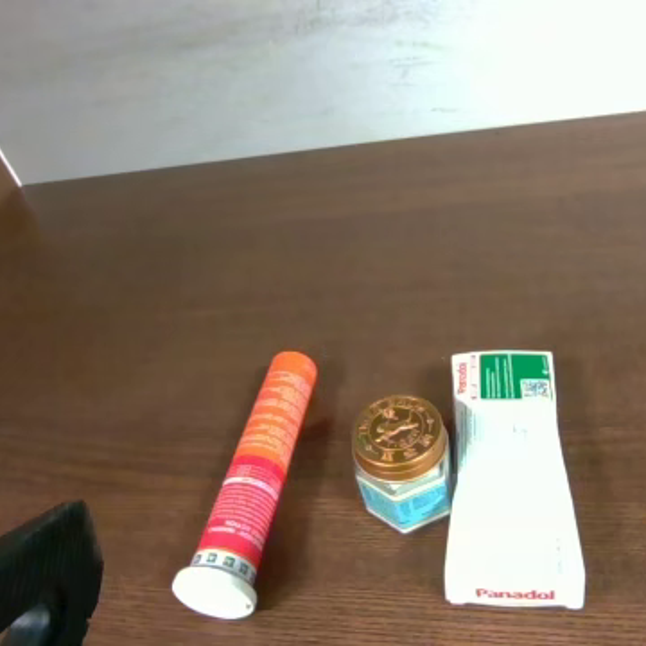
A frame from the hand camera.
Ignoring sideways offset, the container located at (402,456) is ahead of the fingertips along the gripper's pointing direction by 12 cm.
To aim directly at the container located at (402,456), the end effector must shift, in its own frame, down.
